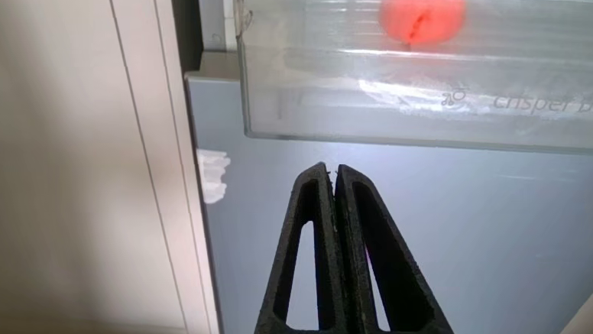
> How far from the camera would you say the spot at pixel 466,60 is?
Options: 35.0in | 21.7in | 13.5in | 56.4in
13.5in
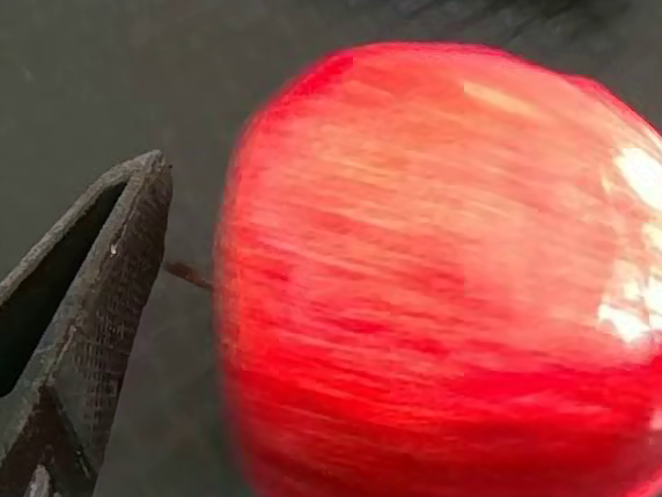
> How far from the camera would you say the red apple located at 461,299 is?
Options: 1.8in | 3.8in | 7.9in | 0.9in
3.8in
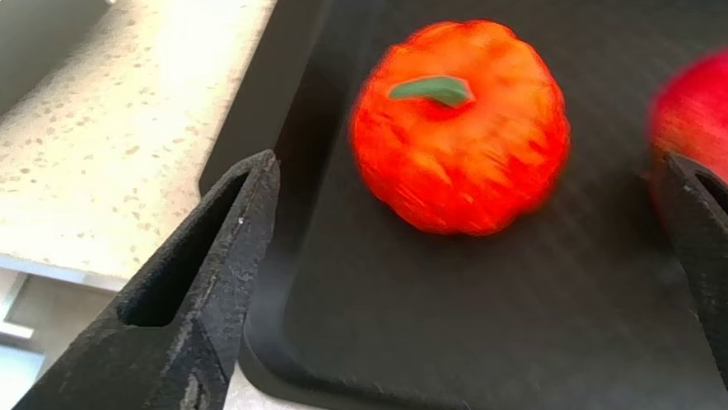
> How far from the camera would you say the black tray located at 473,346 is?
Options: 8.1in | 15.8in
8.1in
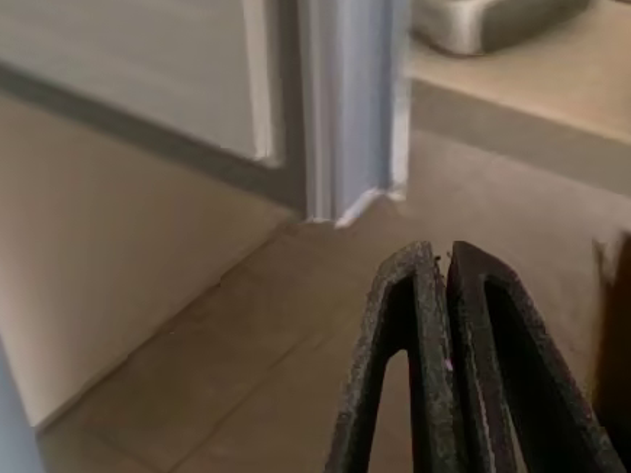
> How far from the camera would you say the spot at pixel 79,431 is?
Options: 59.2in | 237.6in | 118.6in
59.2in
